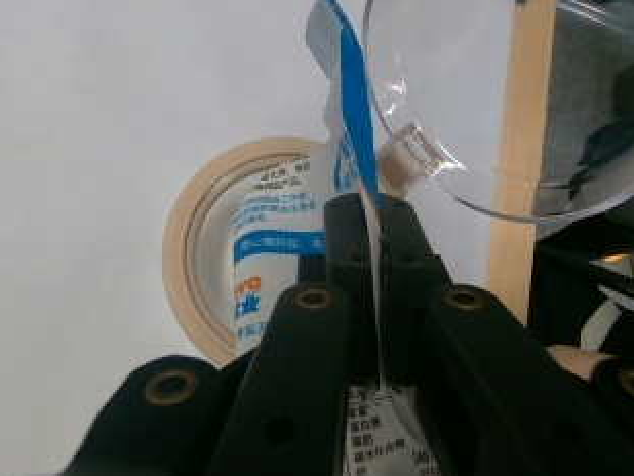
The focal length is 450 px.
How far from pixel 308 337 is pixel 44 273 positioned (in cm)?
18.9

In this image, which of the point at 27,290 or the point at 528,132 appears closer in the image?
the point at 27,290

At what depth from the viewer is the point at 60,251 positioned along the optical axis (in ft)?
0.699

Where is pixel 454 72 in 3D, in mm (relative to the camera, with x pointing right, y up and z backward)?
(87, 104, -278)

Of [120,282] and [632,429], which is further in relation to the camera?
[120,282]

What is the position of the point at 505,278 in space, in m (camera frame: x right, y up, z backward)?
(0.114, -0.024, -0.265)

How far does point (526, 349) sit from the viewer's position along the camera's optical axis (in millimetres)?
64

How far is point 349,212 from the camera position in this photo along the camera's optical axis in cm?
10.7

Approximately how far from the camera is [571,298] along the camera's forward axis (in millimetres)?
355

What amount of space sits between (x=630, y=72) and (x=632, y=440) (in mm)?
1297

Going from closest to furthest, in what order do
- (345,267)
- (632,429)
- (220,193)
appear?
(632,429)
(345,267)
(220,193)

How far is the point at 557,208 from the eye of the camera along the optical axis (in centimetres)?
11.4

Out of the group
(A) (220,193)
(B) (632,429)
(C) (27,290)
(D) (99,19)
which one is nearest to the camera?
(B) (632,429)

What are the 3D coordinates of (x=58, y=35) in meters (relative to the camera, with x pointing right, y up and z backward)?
(-0.130, 0.102, -0.229)

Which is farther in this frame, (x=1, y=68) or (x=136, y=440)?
(x=1, y=68)

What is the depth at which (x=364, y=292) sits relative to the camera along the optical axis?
86 mm

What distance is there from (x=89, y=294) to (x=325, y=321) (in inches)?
6.99

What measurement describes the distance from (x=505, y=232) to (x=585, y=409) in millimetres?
234

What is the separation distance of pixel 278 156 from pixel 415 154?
4.3 centimetres

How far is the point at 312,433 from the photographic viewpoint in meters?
0.052

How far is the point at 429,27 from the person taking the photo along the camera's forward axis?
280mm

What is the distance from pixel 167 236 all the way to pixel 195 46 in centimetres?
15.0

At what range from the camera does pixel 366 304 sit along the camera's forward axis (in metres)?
0.085
